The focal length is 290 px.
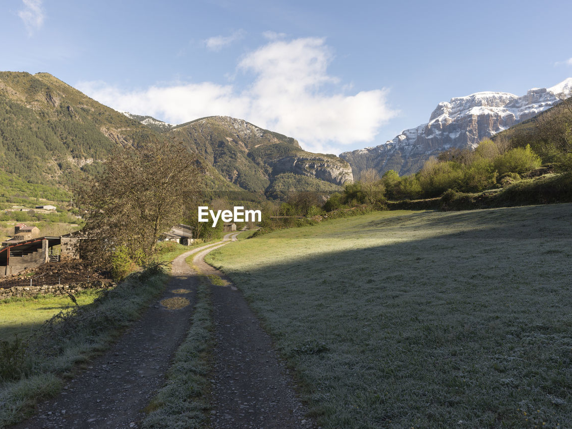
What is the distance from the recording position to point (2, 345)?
776 cm

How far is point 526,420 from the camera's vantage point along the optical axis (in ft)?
16.8

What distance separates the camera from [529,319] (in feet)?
29.1

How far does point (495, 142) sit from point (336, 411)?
95.9m

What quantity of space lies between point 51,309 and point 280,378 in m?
31.5

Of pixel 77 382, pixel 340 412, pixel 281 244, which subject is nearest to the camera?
pixel 340 412

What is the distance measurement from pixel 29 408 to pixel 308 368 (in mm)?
6734

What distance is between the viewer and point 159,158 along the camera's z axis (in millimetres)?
31647

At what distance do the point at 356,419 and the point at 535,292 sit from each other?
9.50 metres

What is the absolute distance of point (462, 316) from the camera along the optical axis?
10.1 metres

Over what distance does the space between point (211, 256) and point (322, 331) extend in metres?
35.5

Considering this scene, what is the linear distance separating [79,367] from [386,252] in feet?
74.3

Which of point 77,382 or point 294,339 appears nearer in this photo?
point 77,382

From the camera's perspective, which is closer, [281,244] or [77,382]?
[77,382]

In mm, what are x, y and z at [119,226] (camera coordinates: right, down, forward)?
(-16700, 1208, 28370)

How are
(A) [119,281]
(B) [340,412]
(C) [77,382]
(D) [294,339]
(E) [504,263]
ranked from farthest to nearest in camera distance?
(A) [119,281] > (E) [504,263] > (D) [294,339] > (C) [77,382] > (B) [340,412]

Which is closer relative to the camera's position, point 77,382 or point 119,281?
point 77,382

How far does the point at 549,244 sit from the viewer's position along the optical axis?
1722 centimetres

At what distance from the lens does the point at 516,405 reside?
18.3 ft

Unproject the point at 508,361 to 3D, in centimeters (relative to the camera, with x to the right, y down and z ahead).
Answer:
(538, 357, 708)

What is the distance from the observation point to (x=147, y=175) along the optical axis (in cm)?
3010

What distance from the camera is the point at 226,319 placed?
15.0m

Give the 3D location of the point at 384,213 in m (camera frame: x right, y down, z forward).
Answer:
(24.04, -0.25, 71.06)
